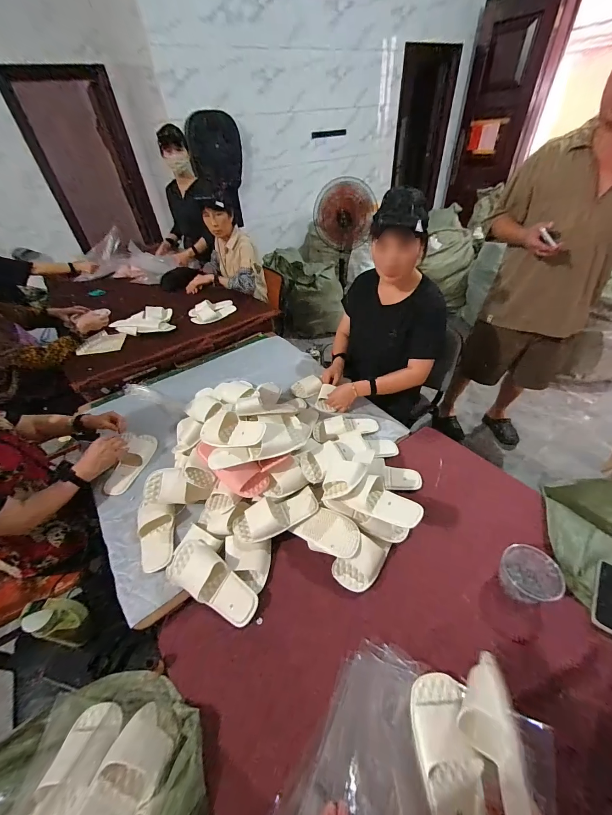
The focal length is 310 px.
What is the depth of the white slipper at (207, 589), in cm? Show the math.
Edge pixels: (174, 552), (255, 613)
Physical span across the line of sight ≈ 24.3 cm
Span in the image = √((255 − 174)² + (613 − 552)²) = 101 px
Distance = focal length × physical span / span in the image = 310 × 24.3 / 101 = 74.6 cm
